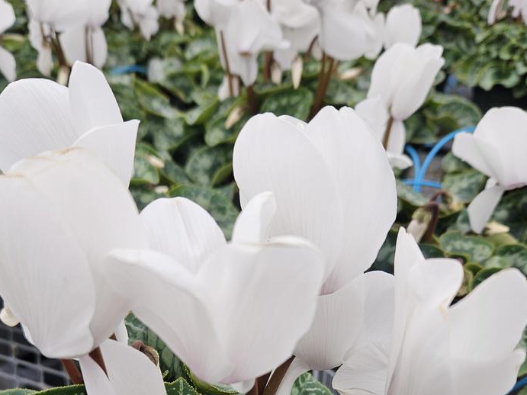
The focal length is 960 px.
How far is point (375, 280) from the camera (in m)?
0.258
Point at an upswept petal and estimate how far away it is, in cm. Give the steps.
Location: (95, 229)
Edge pixels: (66, 149), (124, 316)
Size in pixels = √((124 − 66)² + (316 − 149)²) = 177 px
Actual size ≈ 3.6 cm
Distance from the camera = focal length × actual size / size in pixels = 960 × 3.6 / 177 = 19.5 cm
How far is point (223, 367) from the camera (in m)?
0.209
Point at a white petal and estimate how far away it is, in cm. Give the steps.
Location: (357, 187)
Edge pixels: (346, 107), (367, 268)
Size in pixels = √((367 − 346)² + (268 − 107)²) = 162 px
Actual size ≈ 3.9 cm
Distance from the camera = focal length × actual size / size in pixels = 960 × 3.9 / 162 = 23.1 cm
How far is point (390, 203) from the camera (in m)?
0.233
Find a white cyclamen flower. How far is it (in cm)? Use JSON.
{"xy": [66, 274], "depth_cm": 20.0}
